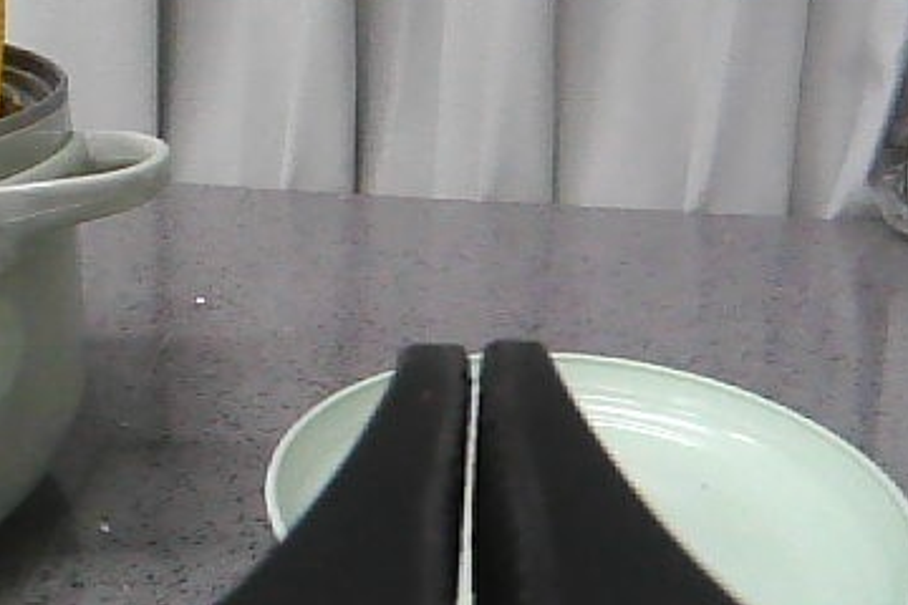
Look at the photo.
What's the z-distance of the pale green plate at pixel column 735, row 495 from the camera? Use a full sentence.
Looking through the camera, the pale green plate at pixel column 735, row 495 is about 42.1 cm away.
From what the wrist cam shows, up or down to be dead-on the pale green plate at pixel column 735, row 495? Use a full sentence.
Going by the hand-eye camera, the hand must shift toward the pale green plate at pixel column 735, row 495 down.
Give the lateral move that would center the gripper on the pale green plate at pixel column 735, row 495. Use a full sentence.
With respect to the gripper tips, the lateral displacement of the pale green plate at pixel column 735, row 495 is 8.9 cm to the right.
